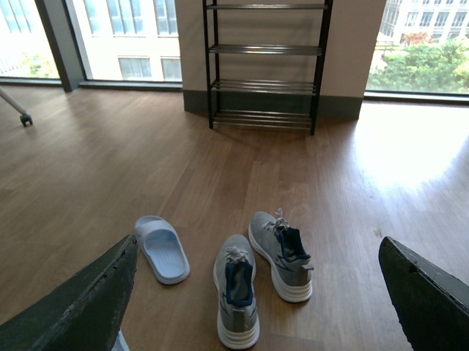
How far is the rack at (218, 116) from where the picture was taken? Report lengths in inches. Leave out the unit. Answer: 62.3
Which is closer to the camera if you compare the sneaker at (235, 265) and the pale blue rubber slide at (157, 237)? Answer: sneaker
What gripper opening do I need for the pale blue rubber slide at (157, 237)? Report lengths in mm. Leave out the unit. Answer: 89
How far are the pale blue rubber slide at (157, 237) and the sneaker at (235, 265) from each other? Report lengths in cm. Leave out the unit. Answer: 30.7
